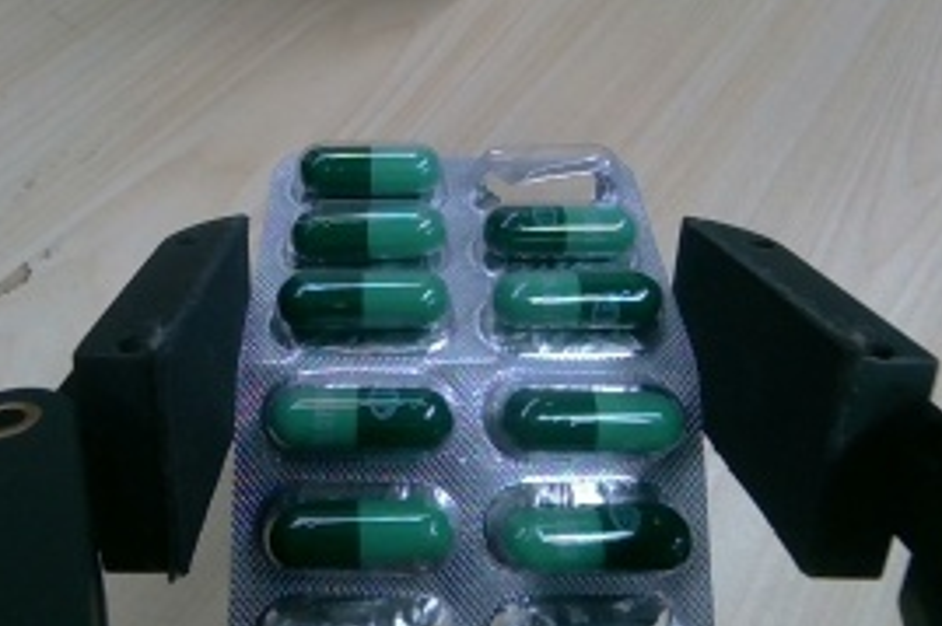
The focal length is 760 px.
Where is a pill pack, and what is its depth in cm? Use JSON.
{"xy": [471, 463], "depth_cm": 7.8}
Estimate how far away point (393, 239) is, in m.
0.09
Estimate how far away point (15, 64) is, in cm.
25.2
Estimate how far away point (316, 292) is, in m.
0.08
